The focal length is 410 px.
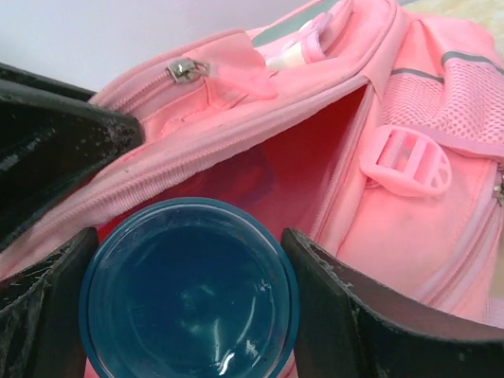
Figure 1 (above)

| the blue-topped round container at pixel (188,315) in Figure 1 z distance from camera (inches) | 4.5 |
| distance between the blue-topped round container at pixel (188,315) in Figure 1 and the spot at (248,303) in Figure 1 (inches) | 0.7 |
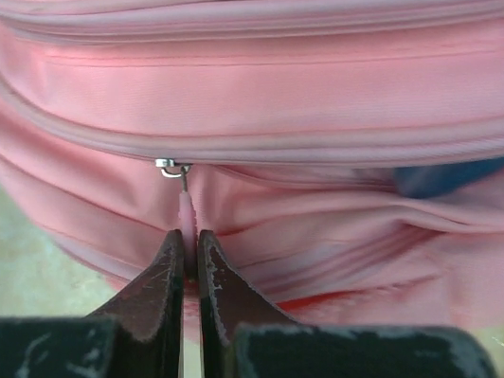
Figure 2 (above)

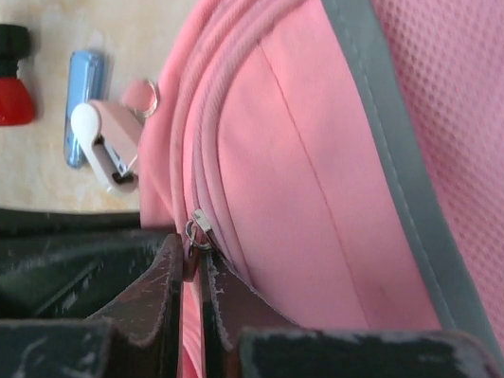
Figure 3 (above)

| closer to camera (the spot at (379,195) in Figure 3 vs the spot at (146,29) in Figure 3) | spot at (379,195) in Figure 3 |
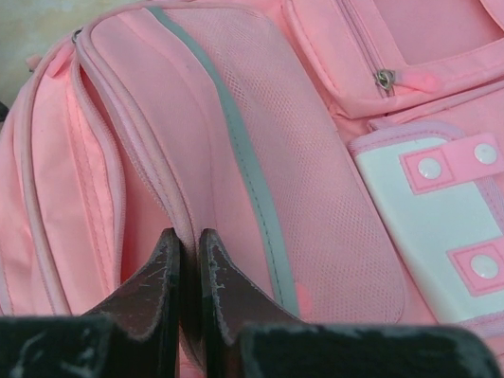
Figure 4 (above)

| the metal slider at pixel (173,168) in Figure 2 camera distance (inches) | 5.7 |
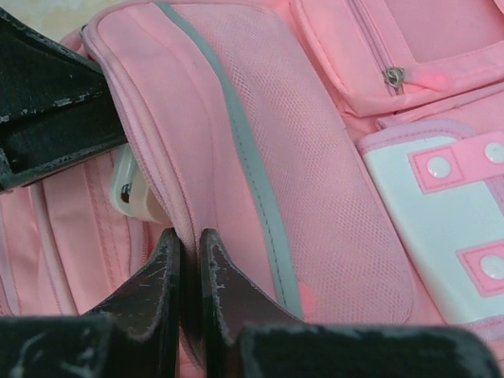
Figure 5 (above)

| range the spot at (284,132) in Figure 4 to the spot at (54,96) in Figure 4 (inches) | 5.3 |
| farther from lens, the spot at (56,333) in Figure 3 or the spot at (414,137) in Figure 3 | spot at (414,137) in Figure 3 |
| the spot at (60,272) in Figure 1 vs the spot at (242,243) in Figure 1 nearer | spot at (60,272) in Figure 1 |
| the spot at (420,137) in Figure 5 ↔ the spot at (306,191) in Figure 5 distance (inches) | 3.1 |
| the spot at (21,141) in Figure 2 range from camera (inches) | 6.1 |
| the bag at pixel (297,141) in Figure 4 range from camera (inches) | 8.9 |
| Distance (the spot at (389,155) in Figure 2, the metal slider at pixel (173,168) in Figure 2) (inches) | 2.8 |
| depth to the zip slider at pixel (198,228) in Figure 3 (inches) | 5.4 |
